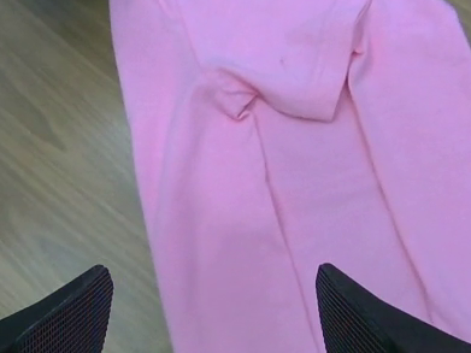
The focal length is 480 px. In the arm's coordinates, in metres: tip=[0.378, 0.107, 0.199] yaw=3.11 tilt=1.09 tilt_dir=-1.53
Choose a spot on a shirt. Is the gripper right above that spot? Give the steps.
Shirt: at (322, 163)
Where the gripper would land: (259, 296)
Offset right in the picture: about 0.045 m
Offset up in the picture: about 0.090 m
Picture right, in the arm's axes = (cos(yaw), sin(yaw)) = (cos(3.11), sin(3.11)) = (-1.000, 0.032)
Picture up, in the arm's axes = (-sin(yaw), cos(yaw)) = (-0.032, -1.000)
Move = offset right * picture right + offset up * picture up = 0.045 * (-1.000, 0.032) + 0.090 * (-0.032, -1.000) = (-0.048, -0.089) m
Goal = tip + move = (0.378, 0.107) + (-0.048, -0.089) = (0.330, 0.018) m
Length of the move = sqrt((-0.048)^2 + (-0.089)^2) = 0.101 m
Lined up (within 0.02 m)? 0.101 >= 0.02, so no
